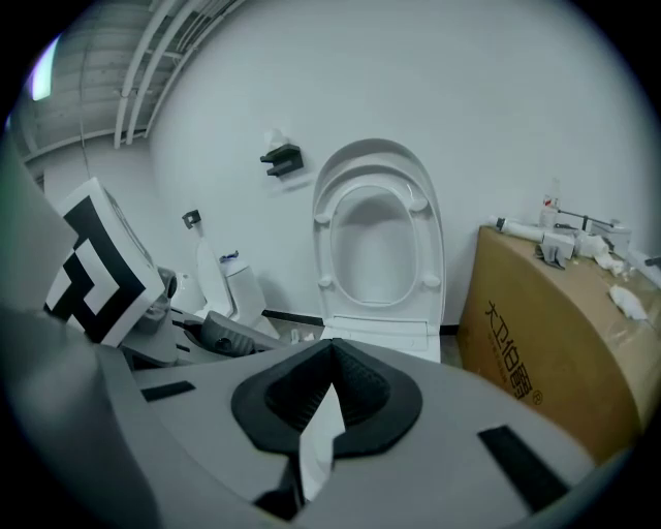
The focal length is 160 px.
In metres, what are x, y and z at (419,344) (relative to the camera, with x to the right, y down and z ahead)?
(0.250, 0.232, 0.385)

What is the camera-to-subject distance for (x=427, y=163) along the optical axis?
0.483 metres

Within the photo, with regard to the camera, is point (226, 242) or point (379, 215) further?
point (226, 242)

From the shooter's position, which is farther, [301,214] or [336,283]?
[301,214]

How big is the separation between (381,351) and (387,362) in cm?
1.3

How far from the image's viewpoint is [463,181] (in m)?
0.450

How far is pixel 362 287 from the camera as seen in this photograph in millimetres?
494

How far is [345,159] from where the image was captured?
0.395 meters

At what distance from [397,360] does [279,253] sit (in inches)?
37.52

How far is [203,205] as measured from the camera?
104.7 cm

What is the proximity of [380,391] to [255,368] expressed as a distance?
2.43 inches

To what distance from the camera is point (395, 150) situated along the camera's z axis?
33.8cm

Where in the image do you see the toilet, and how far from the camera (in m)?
(377,248), 0.456 m

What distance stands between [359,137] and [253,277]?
921 millimetres

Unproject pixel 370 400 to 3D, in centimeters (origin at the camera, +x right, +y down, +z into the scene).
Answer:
(1.9, 7.0, 6.4)

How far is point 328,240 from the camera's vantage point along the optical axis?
1.436 feet

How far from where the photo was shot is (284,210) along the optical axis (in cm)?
80.1

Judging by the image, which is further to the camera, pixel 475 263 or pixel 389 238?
pixel 475 263
